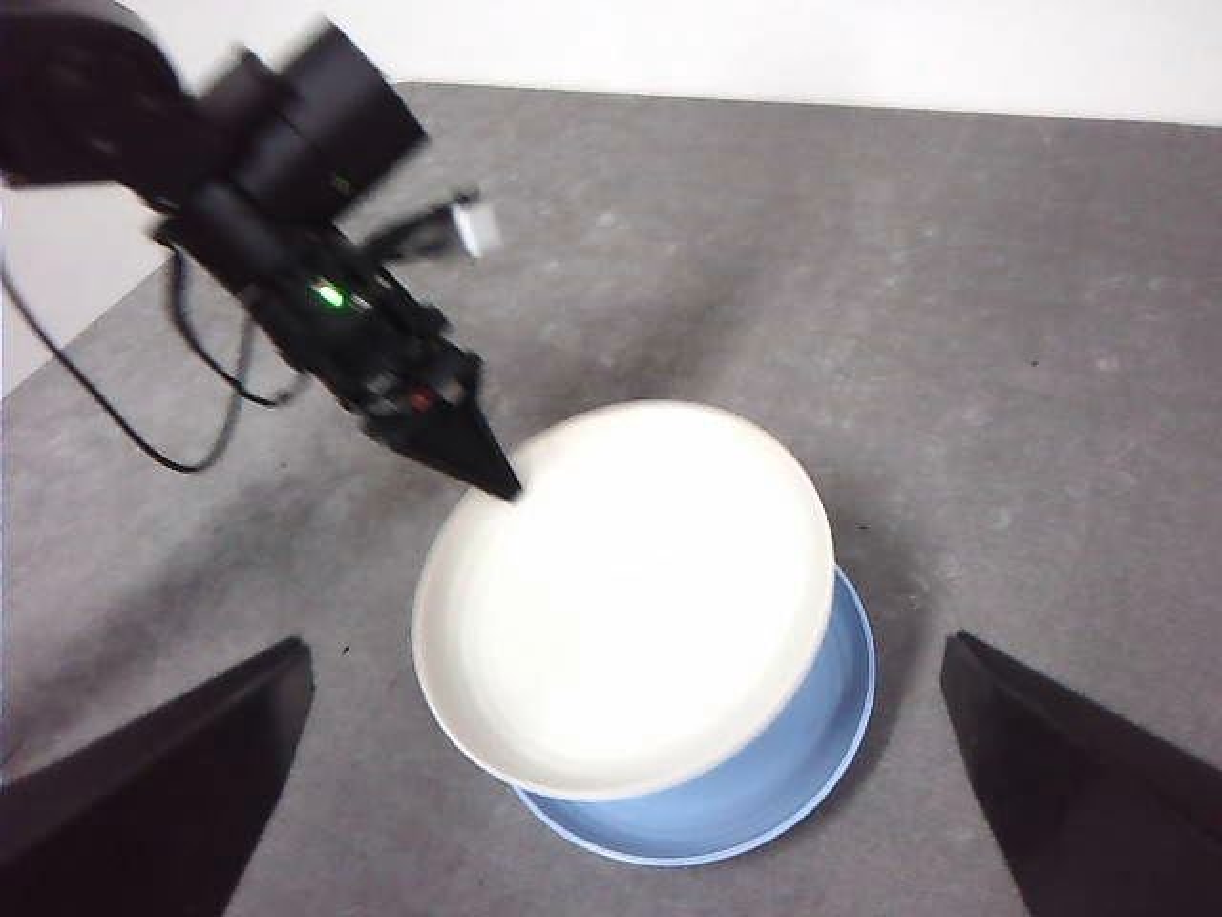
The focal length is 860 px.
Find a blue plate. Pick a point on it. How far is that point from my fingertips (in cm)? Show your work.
Where the fingertips would meet: at (633, 662), depth ~ 12.3 cm
Blue plate: at (841, 736), depth ~ 40.6 cm
Forward = object depth - fingertip depth = 40.6 - 12.3 = 28.3 cm
Right of the fingertips ~ 10.0 cm
Down from the fingertips ~ 10.2 cm
Total distance = sqrt(forward**2 + right**2 + down**2) = sqrt(28.3**2 + 10.0**2 + 10.2**2) = 31.7 cm
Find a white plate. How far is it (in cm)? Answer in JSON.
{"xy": [621, 593], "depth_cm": 39.9}
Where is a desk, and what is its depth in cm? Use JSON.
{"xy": [991, 346], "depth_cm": 56.4}
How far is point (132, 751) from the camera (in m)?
0.089
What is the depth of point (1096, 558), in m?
0.453
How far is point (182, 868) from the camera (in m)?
0.094
